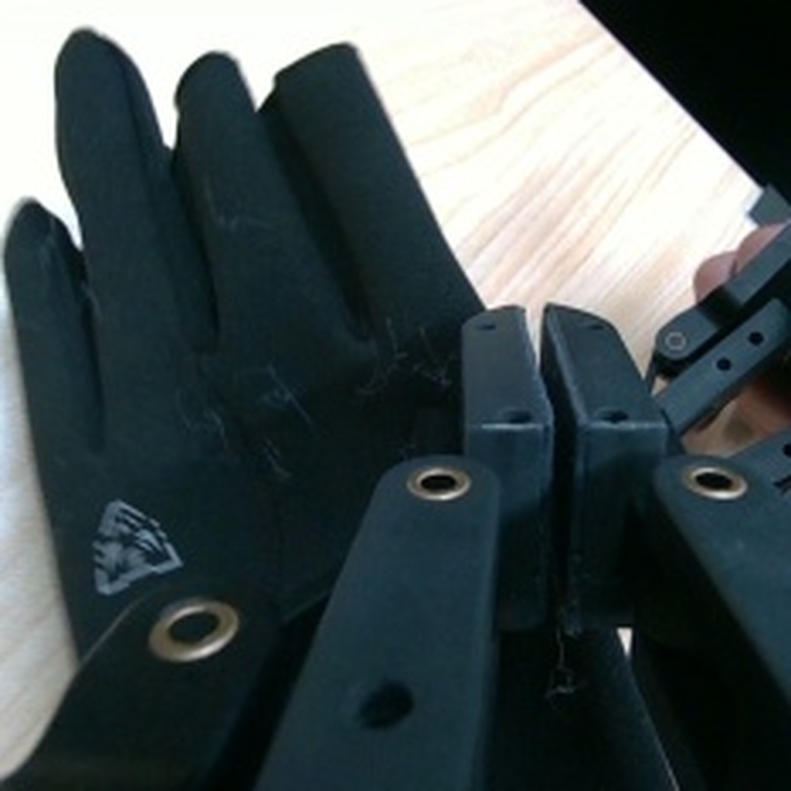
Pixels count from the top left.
[request] With col = 1 - int(2 * x / width), which index would the glove get, column 0 or column 1?
[reply] Column 1
[request] Is a rightward sweep from the image centre the one that risks meeting the glove?
[reply] No
